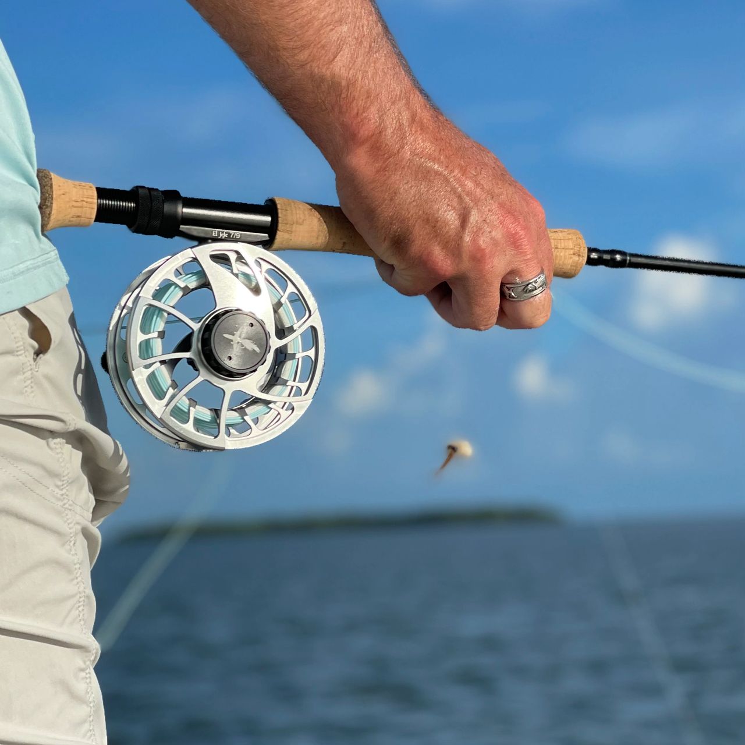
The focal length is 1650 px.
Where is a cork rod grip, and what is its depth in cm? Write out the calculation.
Position in the image: (347, 239)
Edge pixels: (278, 226), (586, 255)
Size in the image = sqrt((586 - 278)^2 + (255 - 226)^2) = 309 px
True size: about 16.6 cm
Depth = focal length * true size / size in the image = 1650 * 16.6 / 309 = 88.6 cm
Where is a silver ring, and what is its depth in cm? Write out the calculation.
Position in the image: (524, 288)
Edge pixels: (502, 294), (547, 281)
Size in the image = sqrt((547 - 502)^2 + (294 - 281)^2) = 47 px
True size: about 2.4 cm
Depth = focal length * true size / size in the image = 1650 * 2.4 / 47 = 84.3 cm
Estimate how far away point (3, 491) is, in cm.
74.1
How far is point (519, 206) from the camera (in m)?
0.840
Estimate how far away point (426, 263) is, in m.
0.827
